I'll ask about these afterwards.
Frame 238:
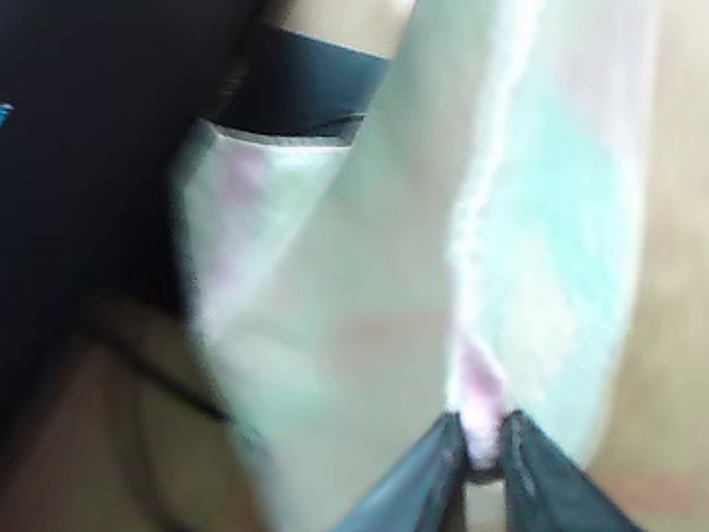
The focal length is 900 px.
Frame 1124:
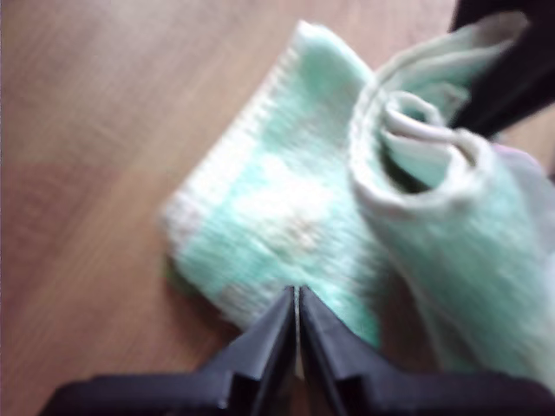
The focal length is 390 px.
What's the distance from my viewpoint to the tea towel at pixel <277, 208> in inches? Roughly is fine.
Its depth is about 6 inches.
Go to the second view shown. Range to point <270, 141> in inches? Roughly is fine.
It's 6 inches away.
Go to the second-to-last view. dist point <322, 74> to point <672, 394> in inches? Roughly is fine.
Approximately 11 inches.
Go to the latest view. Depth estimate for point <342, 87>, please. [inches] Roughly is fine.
Maybe 6 inches.
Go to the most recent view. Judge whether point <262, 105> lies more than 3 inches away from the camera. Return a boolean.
True
